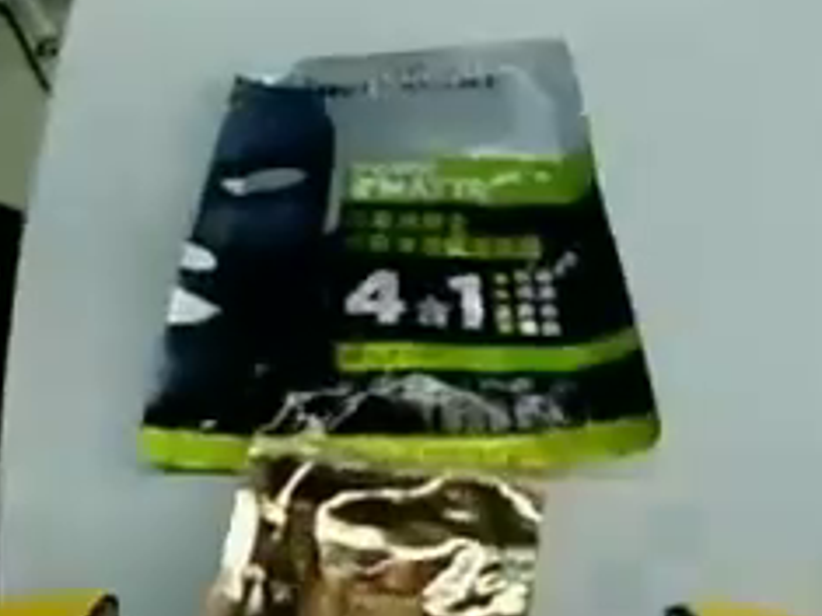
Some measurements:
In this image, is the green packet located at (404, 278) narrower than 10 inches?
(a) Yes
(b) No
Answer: a
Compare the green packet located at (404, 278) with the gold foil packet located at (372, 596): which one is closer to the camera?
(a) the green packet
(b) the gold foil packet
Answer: b
